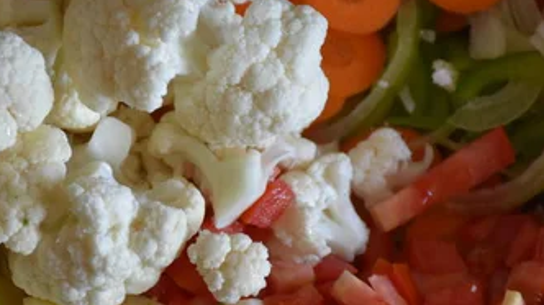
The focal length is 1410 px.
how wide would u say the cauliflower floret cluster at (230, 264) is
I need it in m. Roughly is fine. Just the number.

0.02

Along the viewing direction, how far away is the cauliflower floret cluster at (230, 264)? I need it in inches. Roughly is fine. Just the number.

13

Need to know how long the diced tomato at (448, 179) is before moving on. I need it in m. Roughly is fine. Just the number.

0.04

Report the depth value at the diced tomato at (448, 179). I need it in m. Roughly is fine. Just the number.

0.35

